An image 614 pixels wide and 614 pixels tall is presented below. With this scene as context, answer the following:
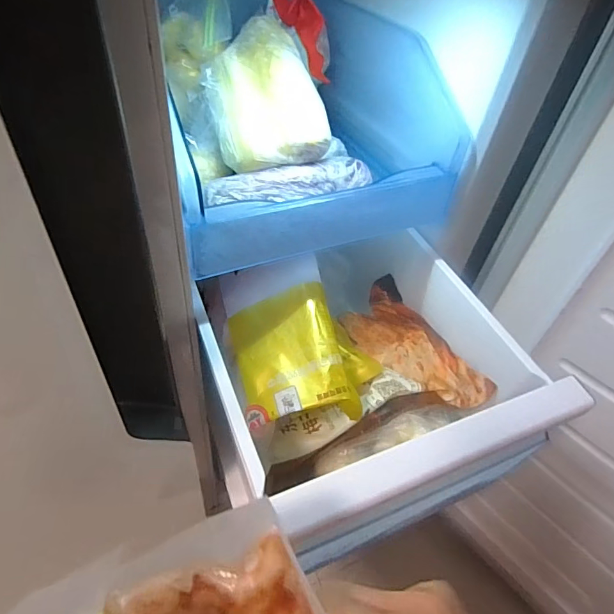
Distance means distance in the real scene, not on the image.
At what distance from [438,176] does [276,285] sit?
0.199 metres

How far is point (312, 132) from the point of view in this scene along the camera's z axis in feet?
1.335

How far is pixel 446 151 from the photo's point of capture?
1.389 feet

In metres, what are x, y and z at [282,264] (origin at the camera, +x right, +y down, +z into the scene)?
(-0.027, -0.047, 0.462)

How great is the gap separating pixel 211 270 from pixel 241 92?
175mm

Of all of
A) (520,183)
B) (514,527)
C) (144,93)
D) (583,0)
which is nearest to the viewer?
(144,93)

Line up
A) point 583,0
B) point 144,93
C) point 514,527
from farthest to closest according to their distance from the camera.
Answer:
point 514,527, point 583,0, point 144,93

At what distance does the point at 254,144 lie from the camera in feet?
1.301

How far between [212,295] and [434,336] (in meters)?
0.259

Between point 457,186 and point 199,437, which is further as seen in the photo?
point 457,186

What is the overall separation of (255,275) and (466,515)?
535mm

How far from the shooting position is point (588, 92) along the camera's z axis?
35.2 centimetres

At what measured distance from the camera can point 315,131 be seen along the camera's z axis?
1.336ft

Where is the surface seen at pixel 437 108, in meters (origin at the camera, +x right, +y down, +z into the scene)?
(0.130, -0.200, 0.421)

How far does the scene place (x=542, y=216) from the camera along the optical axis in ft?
1.391

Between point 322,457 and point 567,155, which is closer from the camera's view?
point 567,155

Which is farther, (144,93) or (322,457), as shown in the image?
(322,457)

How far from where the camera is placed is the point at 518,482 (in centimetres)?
62.7

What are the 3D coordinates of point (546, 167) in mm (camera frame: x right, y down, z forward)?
(222, -132, 401)

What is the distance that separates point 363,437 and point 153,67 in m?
0.387

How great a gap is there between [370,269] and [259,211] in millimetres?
248

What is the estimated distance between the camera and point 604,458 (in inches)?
19.59

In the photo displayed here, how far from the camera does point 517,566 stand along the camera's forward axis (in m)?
0.682
